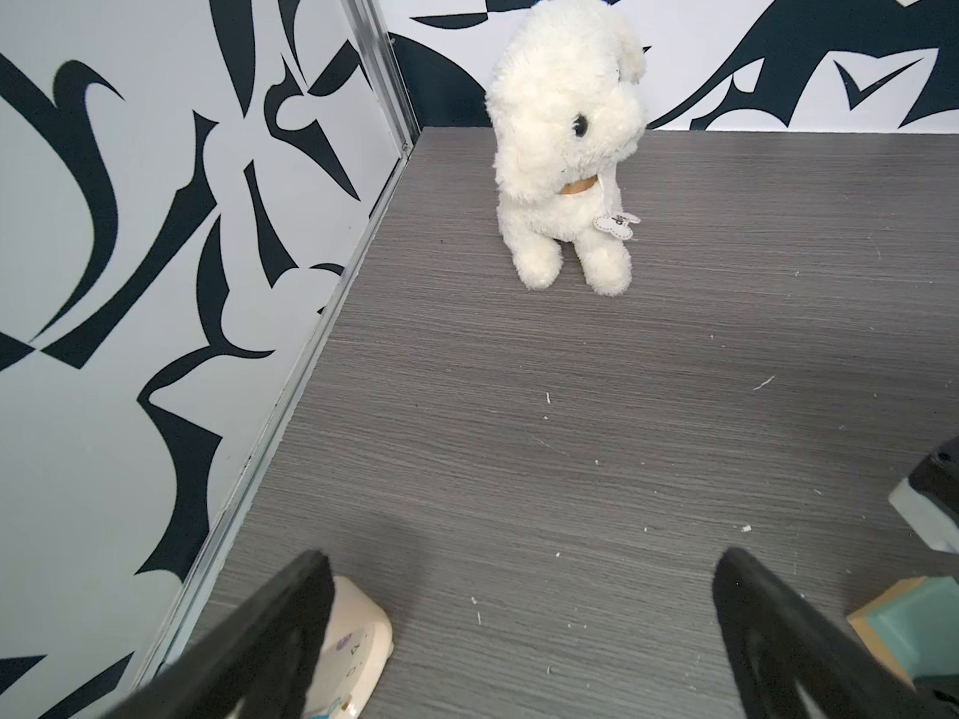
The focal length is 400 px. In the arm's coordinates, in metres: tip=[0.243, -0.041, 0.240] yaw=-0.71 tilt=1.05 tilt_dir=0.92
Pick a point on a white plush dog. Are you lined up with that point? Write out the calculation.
White plush dog: pixel (566, 108)
Going straight down, the gripper lands at: (549, 607)
Offset right in the picture ≈ 0.031 m
Offset up in the picture ≈ 0.257 m
Picture right, in the arm's axes = (cos(yaw), sin(yaw)) = (cos(-0.71), sin(-0.71)) = (0.758, -0.652)
Picture up, in the arm's axes = (-sin(yaw), cos(yaw)) = (0.652, 0.758)
Move = offset right × picture right + offset up × picture up = 0.031 × (0.758, -0.652) + 0.257 × (0.652, 0.758) = (0.191, 0.175) m
New position = tip + move = (0.243, -0.041) + (0.191, 0.175) = (0.434, 0.134) m
Distance to move = √(0.191² + 0.175²) = 0.259 m
Lined up (within 0.02 m)? 0.259 ≥ 0.02, so no
